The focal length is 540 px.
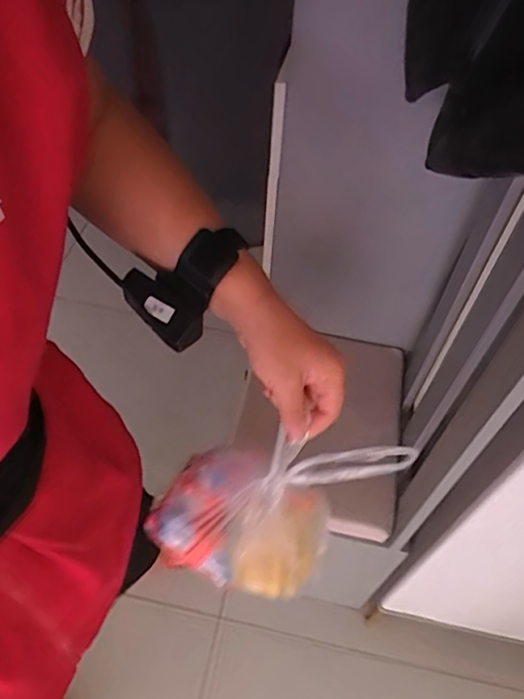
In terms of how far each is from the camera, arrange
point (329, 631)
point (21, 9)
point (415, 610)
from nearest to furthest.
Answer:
1. point (21, 9)
2. point (415, 610)
3. point (329, 631)

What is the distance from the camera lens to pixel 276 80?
0.745m

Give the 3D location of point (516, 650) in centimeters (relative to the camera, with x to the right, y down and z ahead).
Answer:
(53.3, 63.0, 113.4)

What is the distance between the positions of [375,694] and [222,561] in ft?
2.385

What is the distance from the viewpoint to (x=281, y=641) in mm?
1191

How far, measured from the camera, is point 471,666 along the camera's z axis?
3.757 ft

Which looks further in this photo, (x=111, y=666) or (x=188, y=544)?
(x=111, y=666)

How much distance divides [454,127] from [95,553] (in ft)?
1.739

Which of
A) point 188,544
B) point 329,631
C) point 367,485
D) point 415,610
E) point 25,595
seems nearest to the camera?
point 25,595

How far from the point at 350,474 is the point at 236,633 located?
841 mm

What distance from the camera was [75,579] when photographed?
0.412 metres

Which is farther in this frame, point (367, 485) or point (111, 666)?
point (111, 666)

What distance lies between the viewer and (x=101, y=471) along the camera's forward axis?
0.452 m

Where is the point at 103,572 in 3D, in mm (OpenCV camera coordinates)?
(-132, 186, 451)

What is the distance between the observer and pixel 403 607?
3.413ft

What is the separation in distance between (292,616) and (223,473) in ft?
2.459

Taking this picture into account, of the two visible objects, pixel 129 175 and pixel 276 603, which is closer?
pixel 129 175

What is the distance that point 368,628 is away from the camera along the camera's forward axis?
3.910 feet

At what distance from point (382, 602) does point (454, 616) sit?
0.440 feet

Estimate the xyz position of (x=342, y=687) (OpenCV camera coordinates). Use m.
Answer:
(0.171, 0.720, 1.153)

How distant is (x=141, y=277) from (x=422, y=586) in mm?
848

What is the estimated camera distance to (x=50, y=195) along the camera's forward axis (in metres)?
0.250

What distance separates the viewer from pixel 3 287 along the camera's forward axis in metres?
0.232
